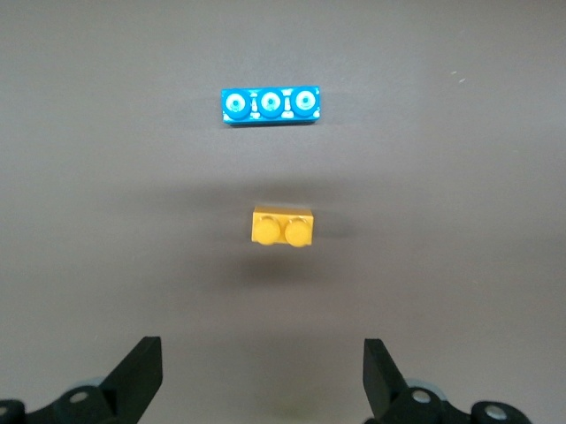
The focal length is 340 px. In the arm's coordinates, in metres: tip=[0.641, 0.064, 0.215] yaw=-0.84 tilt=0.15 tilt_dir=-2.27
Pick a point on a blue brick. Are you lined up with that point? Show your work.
Blue brick: pixel (270, 107)
Spot straight below the gripper: (271, 236)
Gap right in the image ≈ 0.003 m
Gap up in the image ≈ 0.122 m
Image right, in the arm's axes = (cos(yaw), sin(yaw)) = (cos(-0.84), sin(-0.84)) = (0.667, -0.745)
Image up, in the arm's axes = (-sin(yaw), cos(yaw)) = (0.745, 0.667)
Move = gap right × image right + gap up × image up = 0.003 × (0.667, -0.745) + 0.122 × (0.745, 0.667) = (0.093, 0.079) m
Goal = tip + move = (0.641, 0.064) + (0.093, 0.079) = (0.734, 0.143) m
Distance to move = √(0.093² + 0.079²) = 0.122 m
Lined up (within 0.02 m)? 0.122 ≥ 0.02, so no
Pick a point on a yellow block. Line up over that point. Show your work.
Yellow block: pixel (283, 227)
Spot straight below the gripper: (271, 236)
Gap right in the image ≈ 0.013 m
Gap up in the image ≈ 0.006 m
Image right, in the arm's axes = (cos(yaw), sin(yaw)) = (cos(-0.84), sin(-0.84)) = (0.667, -0.745)
Image up, in the arm's axes = (-sin(yaw), cos(yaw)) = (0.745, 0.667)
Move = gap right × image right + gap up × image up = 0.013 × (0.667, -0.745) + 0.006 × (0.745, 0.667) = (0.013, -0.006) m
Goal = tip + move = (0.641, 0.064) + (0.013, -0.006) = (0.654, 0.058) m
Distance to move = √(0.013² + (-0.006)²) = 0.014 m
Lined up to begin with (within 0.02 m)? 0.014 < 0.02, so yes
